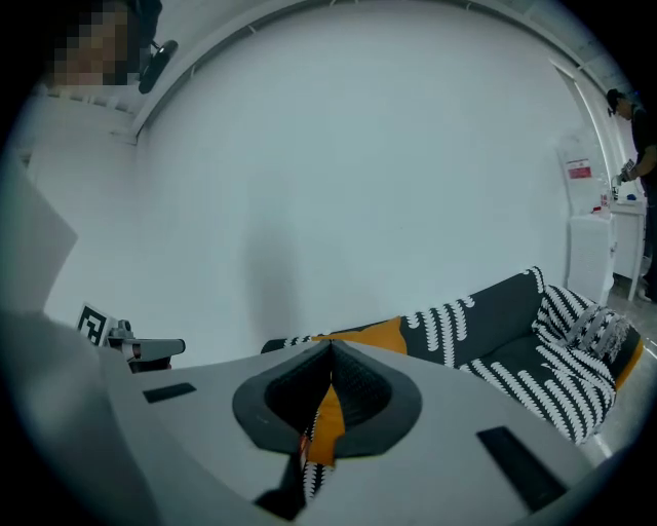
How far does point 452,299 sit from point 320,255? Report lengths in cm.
around 62.5 centimeters
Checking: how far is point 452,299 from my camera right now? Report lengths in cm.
around 58.3 centimeters
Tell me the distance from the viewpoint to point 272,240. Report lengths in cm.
around 67.7 centimeters
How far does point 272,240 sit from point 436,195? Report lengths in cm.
around 73.1 centimeters
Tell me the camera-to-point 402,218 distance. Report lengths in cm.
around 56.8 centimeters
